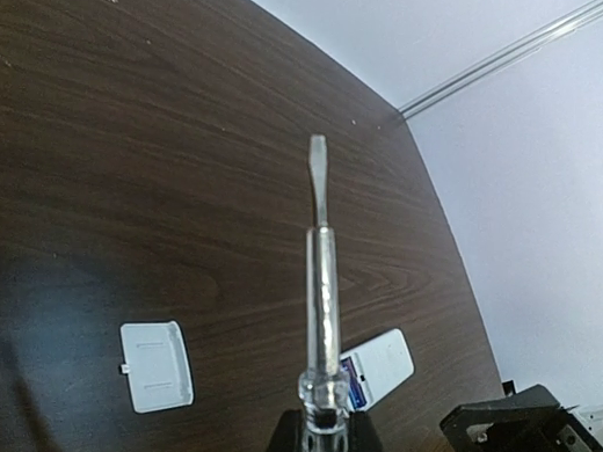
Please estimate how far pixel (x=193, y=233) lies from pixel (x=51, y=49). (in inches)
6.7 in or so.

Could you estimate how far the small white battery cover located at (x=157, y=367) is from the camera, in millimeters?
197 mm.

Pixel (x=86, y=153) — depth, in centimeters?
It's about 21.9 cm away.

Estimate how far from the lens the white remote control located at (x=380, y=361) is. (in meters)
I'd estimate 0.347 m.

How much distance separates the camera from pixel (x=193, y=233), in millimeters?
Looks like 265 mm.

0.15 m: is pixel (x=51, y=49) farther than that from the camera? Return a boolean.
true

